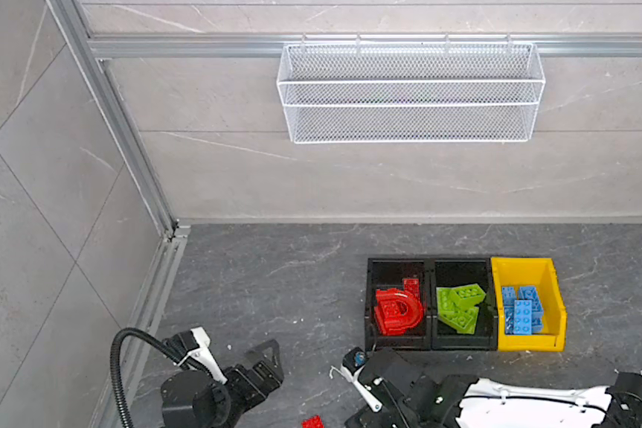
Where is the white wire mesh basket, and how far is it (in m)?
(486, 96), 0.903 m
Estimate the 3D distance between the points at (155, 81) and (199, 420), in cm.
67.0
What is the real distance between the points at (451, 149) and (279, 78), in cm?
39.8
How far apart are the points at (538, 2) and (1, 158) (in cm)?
84.5
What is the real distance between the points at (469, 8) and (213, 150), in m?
0.58
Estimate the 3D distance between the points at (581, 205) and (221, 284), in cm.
81.5
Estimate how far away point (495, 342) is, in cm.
99.0
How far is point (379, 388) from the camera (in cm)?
68.7
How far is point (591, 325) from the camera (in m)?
1.06
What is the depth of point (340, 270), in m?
1.14
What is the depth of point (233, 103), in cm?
103.6
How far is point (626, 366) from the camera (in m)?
1.00
